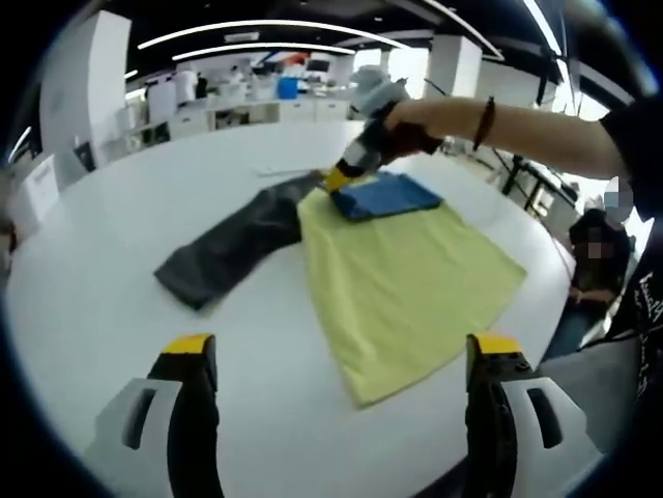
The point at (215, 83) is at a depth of three hundred ninety-five centimetres.
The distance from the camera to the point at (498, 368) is six centimetres.
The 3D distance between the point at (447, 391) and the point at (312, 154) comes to sixty centimetres.
